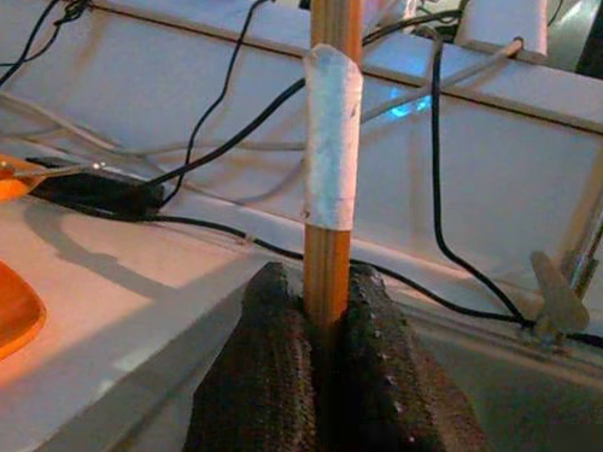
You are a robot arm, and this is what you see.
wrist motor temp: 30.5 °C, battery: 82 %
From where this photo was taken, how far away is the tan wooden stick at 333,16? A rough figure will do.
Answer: ~7 cm
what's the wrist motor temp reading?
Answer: 30.5 °C
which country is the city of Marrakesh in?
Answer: Morocco
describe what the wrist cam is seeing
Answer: A dark gripper holds an upright wooden stick with a white wrap around it, in front of a white counter with a sink and loose black and grey cables.
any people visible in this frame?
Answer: No, there aren't any people in view.
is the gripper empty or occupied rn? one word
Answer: Occupied
